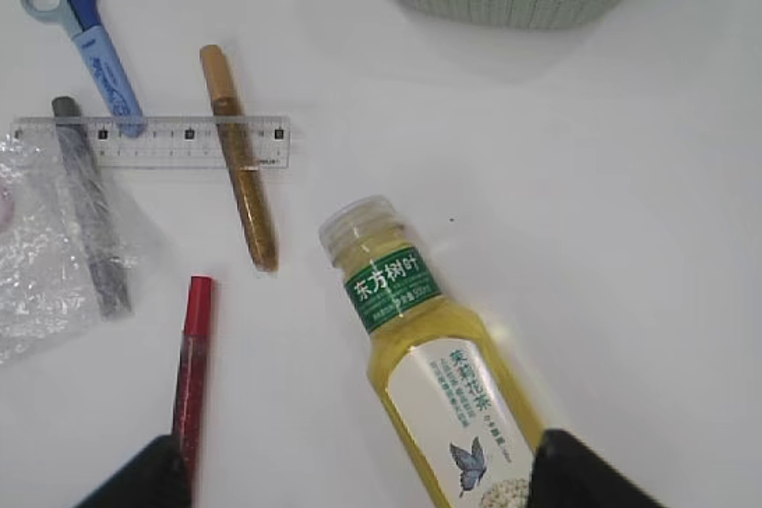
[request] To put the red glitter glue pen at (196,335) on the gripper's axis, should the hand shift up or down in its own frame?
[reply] down
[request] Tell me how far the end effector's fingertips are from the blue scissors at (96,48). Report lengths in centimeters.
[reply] roughly 36.1 cm
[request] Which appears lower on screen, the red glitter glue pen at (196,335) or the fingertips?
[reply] the fingertips
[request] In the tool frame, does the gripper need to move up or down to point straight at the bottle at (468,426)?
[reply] down
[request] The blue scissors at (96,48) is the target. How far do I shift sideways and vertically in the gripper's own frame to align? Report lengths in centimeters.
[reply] left: 14.2 cm; up: 4.5 cm
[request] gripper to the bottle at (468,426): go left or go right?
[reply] right
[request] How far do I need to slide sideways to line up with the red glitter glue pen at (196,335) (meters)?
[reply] left: 0.081 m
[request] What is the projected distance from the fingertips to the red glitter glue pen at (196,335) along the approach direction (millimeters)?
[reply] roughly 230 mm
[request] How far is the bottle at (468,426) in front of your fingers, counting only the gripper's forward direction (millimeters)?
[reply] roughly 145 mm
